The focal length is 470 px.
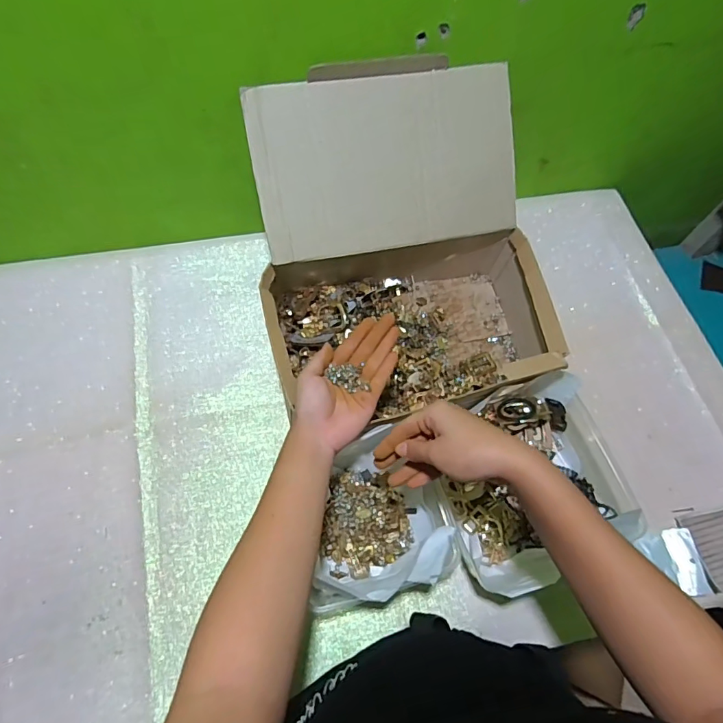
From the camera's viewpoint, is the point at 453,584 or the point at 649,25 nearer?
the point at 453,584

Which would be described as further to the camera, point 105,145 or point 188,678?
point 105,145

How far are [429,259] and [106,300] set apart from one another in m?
0.447

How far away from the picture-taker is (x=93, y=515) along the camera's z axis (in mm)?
522

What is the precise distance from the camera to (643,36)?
0.583 m

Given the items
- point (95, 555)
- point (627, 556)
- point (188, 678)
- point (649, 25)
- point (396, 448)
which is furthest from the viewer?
point (649, 25)

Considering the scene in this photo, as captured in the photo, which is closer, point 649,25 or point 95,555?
point 95,555

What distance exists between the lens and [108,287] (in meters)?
0.656

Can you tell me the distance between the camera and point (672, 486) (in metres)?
0.581

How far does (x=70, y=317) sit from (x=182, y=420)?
0.728 feet

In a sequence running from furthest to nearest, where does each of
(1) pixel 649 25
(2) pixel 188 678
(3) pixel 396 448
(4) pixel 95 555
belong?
(1) pixel 649 25 > (4) pixel 95 555 > (3) pixel 396 448 > (2) pixel 188 678

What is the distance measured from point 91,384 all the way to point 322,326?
298 millimetres

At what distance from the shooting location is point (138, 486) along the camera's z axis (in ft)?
1.772

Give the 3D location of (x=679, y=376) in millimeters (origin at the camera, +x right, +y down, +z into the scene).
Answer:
(433, 21, 641)

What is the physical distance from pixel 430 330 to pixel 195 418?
32.2 centimetres

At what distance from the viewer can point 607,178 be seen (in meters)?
0.807

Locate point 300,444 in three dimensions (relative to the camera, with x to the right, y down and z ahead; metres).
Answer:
(-0.054, 0.074, 0.421)

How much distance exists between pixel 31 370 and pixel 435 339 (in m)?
0.521

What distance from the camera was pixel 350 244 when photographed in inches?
22.82

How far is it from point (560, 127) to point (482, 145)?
0.214 metres

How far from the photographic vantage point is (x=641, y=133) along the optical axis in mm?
730

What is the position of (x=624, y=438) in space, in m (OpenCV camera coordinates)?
(0.343, 0.101, 0.614)

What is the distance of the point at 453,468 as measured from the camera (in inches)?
14.81
